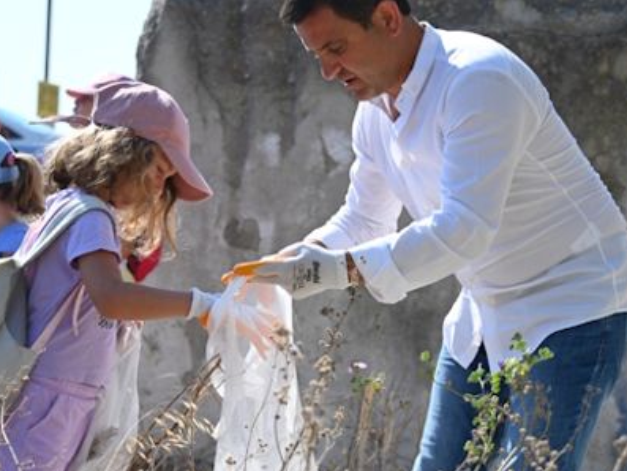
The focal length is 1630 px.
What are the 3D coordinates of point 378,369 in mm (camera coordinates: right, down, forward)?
(222, 458, 5590)

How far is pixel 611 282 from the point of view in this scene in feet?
10.6

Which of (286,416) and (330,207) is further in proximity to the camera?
(330,207)

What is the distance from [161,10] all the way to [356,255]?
296cm

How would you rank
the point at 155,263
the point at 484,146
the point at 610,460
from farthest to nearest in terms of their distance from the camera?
the point at 610,460 > the point at 155,263 > the point at 484,146

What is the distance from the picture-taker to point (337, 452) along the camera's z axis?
5.51 metres

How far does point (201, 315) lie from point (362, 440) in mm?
416

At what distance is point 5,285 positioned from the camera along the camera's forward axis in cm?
344

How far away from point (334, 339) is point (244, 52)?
9.58 feet

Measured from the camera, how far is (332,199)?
563 cm

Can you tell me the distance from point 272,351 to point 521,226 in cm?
58

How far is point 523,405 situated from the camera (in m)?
3.07

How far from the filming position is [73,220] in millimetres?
3397

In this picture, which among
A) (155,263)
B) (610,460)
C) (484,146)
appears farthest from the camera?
(610,460)

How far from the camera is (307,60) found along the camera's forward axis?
5675 millimetres

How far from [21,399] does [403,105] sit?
1032 millimetres

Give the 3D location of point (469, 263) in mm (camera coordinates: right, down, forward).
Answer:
(306, 54, 3190)

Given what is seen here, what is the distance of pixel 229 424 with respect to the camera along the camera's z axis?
343cm

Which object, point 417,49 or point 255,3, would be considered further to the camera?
point 255,3

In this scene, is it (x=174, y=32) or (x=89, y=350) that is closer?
(x=89, y=350)

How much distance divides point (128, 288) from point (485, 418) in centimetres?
81

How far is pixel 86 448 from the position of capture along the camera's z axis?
3553mm

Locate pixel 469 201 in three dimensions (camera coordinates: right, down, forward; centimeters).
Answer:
(29, -6, 299)
